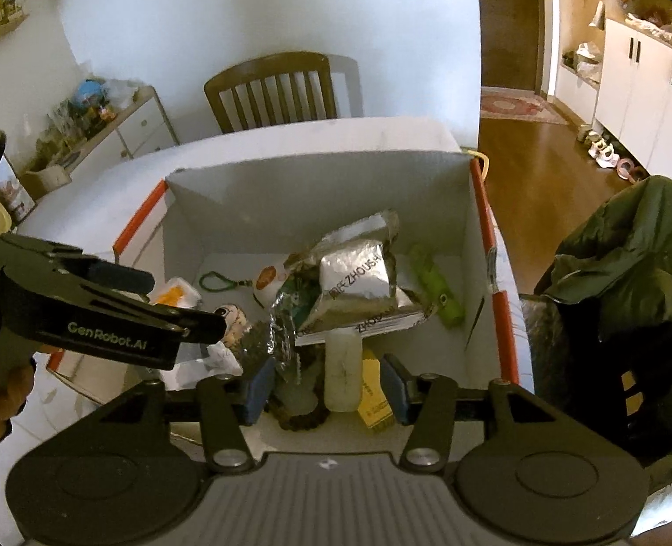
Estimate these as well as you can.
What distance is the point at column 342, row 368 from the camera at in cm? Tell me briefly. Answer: About 18.9 centimeters.
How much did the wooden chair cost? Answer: Can't tell from the photo.
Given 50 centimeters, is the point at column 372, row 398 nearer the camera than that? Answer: Yes
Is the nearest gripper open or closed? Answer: The nearest gripper is open.
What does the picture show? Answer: A gripper is in front of an open box of small items and packets on a table, with a wooden chair behind it and another gripper at the left.
